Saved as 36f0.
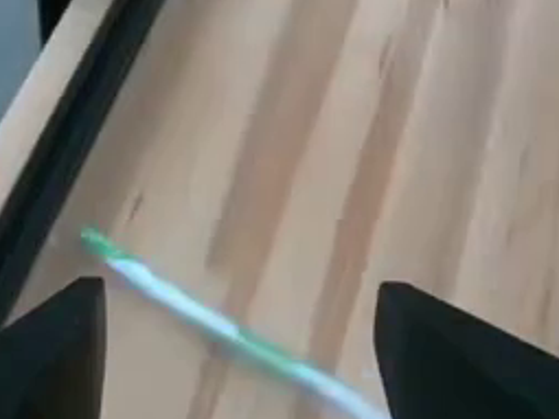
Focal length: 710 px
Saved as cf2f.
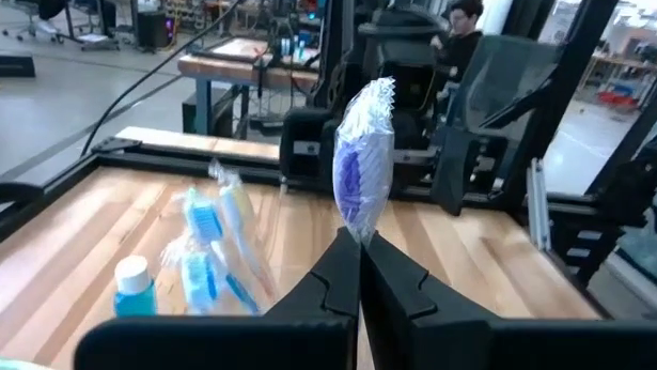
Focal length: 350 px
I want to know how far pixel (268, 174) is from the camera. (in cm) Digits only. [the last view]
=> 60.8
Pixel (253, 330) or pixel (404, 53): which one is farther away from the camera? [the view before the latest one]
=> pixel (404, 53)
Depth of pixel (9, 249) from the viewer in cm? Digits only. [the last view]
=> 38.3
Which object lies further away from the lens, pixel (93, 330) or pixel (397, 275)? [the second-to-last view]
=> pixel (397, 275)
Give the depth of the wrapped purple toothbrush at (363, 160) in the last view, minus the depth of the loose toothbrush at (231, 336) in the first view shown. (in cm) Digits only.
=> -20.5
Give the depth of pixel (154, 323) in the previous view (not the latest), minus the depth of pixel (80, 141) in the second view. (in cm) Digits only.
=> -228.9
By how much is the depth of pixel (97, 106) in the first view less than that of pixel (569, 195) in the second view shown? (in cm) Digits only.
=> 39.5
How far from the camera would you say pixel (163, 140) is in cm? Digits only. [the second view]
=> 68.3
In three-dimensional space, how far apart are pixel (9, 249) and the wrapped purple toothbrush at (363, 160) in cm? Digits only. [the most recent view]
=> 47.5
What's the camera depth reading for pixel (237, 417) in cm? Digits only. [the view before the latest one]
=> 29.0
